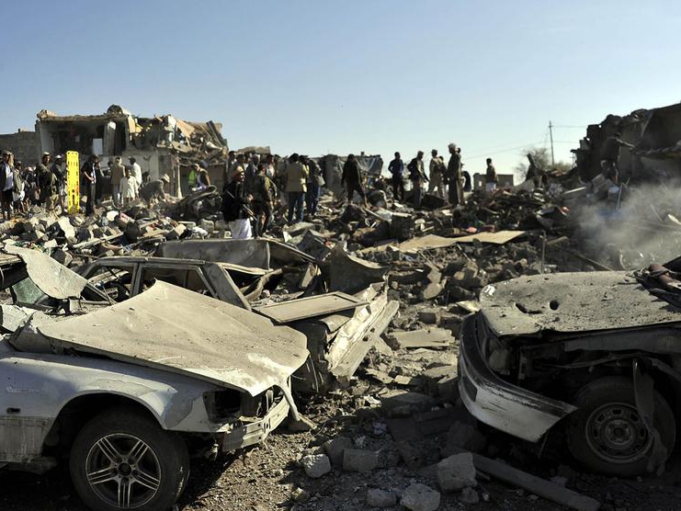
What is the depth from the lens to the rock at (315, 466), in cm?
413.7
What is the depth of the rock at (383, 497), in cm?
373.2
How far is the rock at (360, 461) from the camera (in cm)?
417.6
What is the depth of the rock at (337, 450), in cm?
432.0
